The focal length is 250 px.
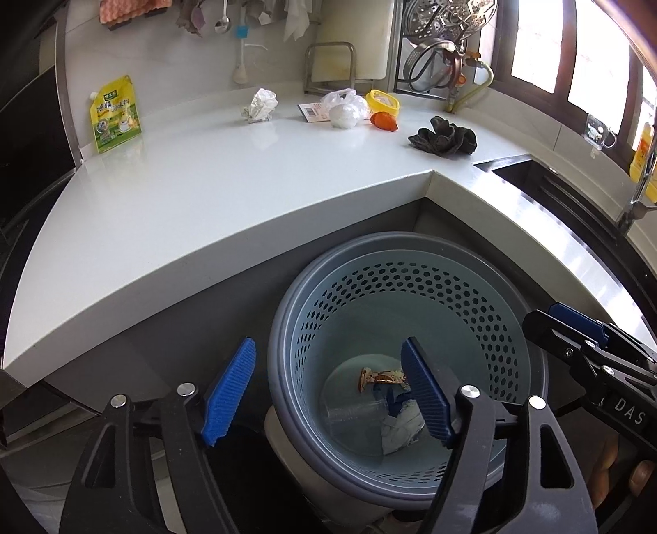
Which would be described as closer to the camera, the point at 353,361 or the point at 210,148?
the point at 210,148

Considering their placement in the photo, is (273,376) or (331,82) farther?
(331,82)

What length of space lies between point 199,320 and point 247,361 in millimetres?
114

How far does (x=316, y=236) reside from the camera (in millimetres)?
213

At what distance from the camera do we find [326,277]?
9.69 inches

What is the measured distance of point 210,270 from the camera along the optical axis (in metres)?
0.16

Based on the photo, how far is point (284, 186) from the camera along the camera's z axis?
0.659ft

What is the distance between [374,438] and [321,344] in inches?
7.57

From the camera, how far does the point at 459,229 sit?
0.26 m

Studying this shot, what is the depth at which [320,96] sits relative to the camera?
1.946ft

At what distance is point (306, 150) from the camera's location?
26.1 centimetres

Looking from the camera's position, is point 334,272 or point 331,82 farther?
point 331,82

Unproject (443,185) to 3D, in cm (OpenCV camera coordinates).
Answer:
(12.9, -10.0, 25.0)

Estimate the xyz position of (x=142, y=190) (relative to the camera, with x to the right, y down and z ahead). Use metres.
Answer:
(-0.199, -0.090, 0.204)

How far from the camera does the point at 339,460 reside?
0.434 feet

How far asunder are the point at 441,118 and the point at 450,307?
0.28 m

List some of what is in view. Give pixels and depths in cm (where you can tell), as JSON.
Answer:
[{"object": "yellow-green pouch", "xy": [113, 115]}, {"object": "crumpled paper ball", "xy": [259, 106], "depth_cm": 33.3}, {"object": "white plastic bag", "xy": [345, 107], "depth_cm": 31.1}, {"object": "dark cloth", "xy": [444, 137], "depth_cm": 27.0}, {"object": "yellow-rimmed box", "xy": [382, 100], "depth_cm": 40.3}, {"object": "barcode label", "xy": [311, 111], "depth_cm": 36.6}]

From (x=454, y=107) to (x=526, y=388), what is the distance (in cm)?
83.2
